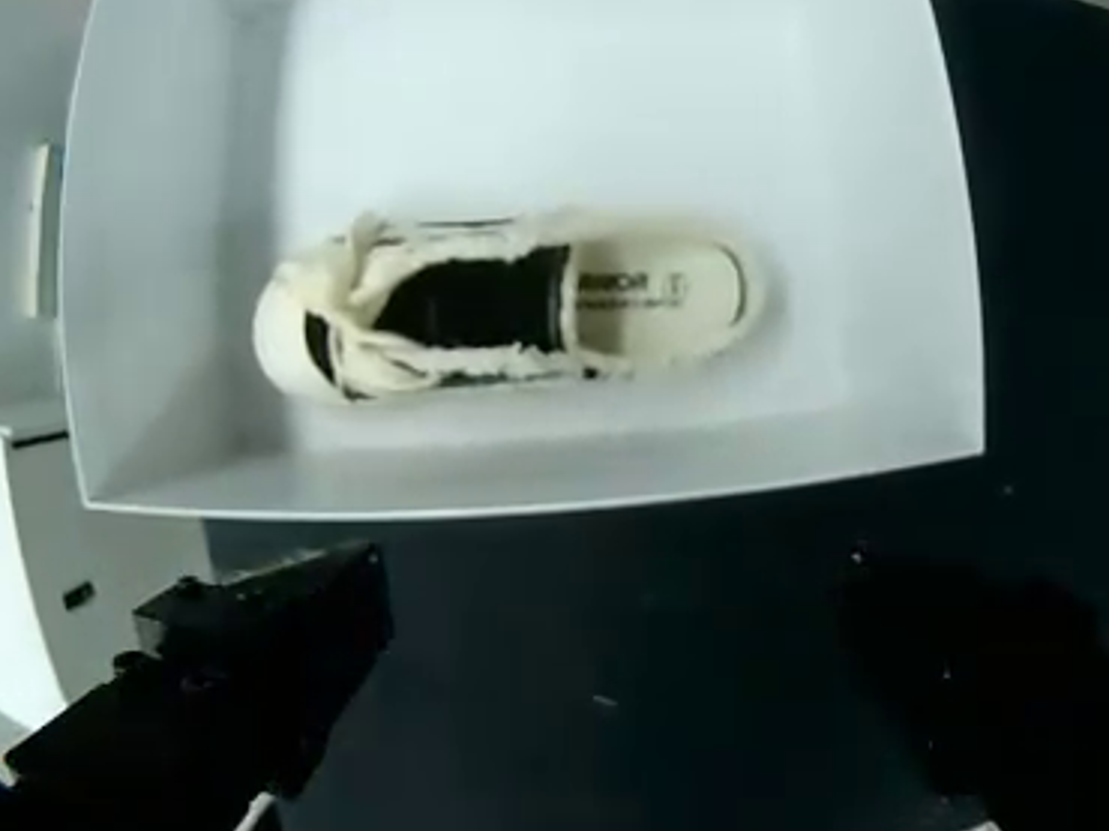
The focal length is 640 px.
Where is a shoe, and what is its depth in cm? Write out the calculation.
Location: (397, 310)
Opposite edges: (498, 221), (511, 382)
Apparent span = √((511 − 498)² + (382 − 221)²) = 162 px
Actual span ≈ 6.7 cm
Depth = focal length × actual span ÷ apparent span = 640 × 6.7 ÷ 162 = 26.5 cm
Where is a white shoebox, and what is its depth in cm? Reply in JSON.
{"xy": [582, 1], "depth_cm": 33.9}
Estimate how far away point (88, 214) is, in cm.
21.9
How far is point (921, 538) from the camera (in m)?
0.346
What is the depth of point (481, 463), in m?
0.292
